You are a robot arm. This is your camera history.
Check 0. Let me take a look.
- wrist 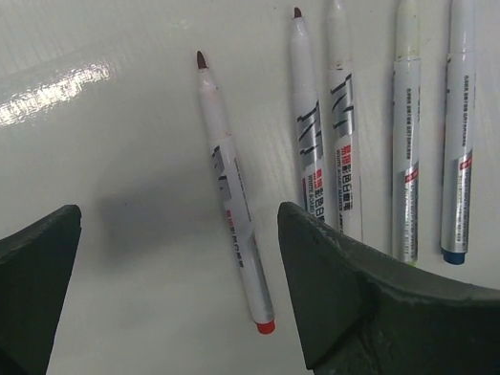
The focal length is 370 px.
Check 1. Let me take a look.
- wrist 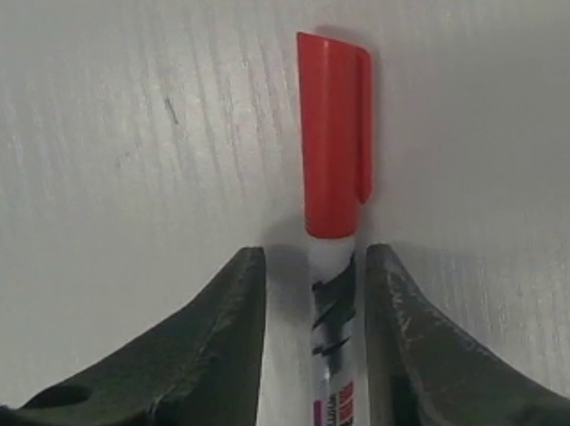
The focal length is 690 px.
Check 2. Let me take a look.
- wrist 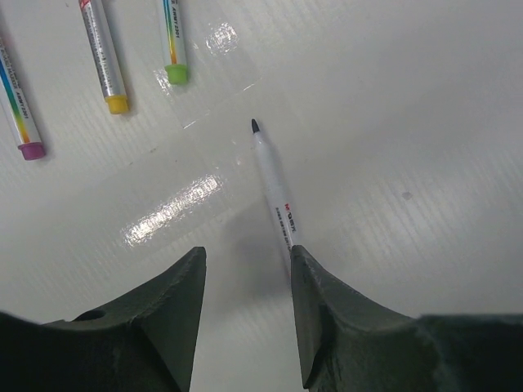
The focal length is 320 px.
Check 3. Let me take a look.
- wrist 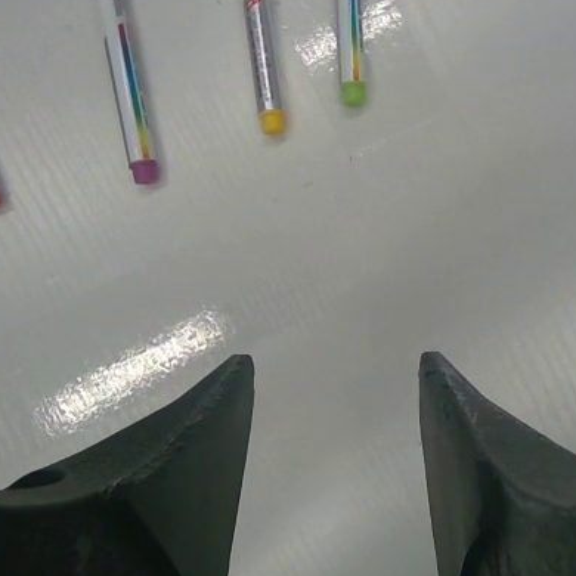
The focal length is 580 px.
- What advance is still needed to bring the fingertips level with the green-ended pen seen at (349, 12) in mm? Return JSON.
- {"result_mm": 149}
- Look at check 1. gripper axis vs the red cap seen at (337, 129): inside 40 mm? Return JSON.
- {"result": true}
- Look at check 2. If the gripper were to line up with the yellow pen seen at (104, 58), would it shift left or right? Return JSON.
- {"result": "left"}
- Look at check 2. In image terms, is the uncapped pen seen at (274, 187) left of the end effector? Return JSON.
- {"result": false}
